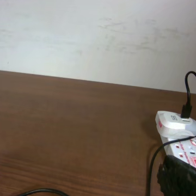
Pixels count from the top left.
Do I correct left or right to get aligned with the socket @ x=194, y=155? Right
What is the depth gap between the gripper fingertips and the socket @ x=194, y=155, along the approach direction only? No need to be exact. 16 centimetres
